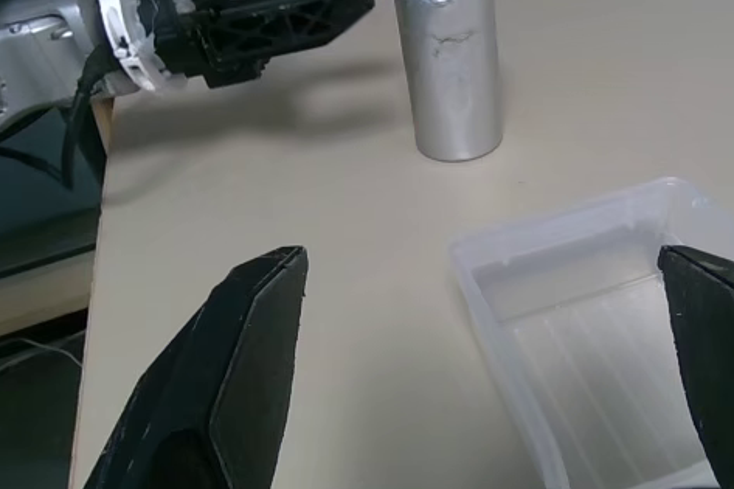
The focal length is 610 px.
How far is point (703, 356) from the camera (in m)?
0.106
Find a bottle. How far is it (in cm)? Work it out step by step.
Location: (450, 53)
Edges: (403, 54), (497, 43)
Size in the image = √((497 - 403)² + (54 - 43)²) = 95 px
True size ≈ 5.0 cm
Depth = focal length · true size / size in the image = 610 · 5.0 / 95 = 32.1 cm
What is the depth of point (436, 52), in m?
0.314
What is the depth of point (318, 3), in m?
0.303
